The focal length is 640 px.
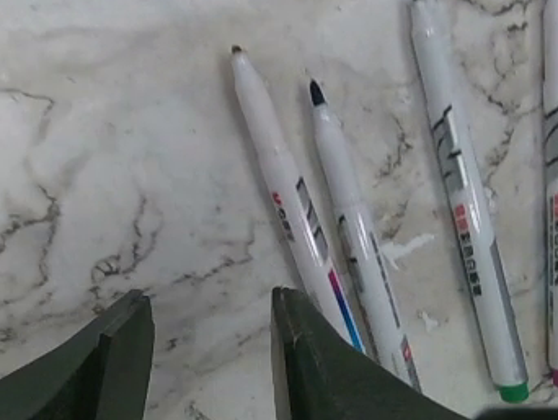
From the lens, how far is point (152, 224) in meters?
0.176

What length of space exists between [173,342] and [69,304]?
3.1cm

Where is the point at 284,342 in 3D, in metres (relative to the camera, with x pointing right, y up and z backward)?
(0.001, -0.023, -0.112)

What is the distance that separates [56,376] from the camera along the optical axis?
0.090 meters

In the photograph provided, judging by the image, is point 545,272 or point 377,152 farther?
point 545,272

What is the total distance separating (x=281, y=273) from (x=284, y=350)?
0.078 m

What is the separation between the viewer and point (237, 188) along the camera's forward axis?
18.1 centimetres

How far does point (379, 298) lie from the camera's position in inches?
7.49

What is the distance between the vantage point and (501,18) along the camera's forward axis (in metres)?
0.195

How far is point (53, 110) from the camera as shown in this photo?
0.165 m

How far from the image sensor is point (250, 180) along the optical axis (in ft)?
0.597

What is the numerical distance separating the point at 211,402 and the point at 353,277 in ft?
0.185

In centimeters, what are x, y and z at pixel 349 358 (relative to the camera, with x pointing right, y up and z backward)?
(1.1, -2.3, -10.0)

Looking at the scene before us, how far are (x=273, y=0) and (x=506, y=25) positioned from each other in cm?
7.2

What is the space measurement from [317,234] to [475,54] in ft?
0.235

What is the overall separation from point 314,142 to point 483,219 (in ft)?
0.183

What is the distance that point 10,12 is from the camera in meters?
0.159

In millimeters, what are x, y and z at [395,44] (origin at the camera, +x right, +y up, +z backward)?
(33, 47, -188)

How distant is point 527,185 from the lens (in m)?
0.206

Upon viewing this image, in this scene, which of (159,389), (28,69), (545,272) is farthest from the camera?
(545,272)

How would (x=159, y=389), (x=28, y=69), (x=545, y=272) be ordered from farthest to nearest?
(x=545, y=272) → (x=159, y=389) → (x=28, y=69)

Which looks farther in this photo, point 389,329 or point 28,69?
point 389,329
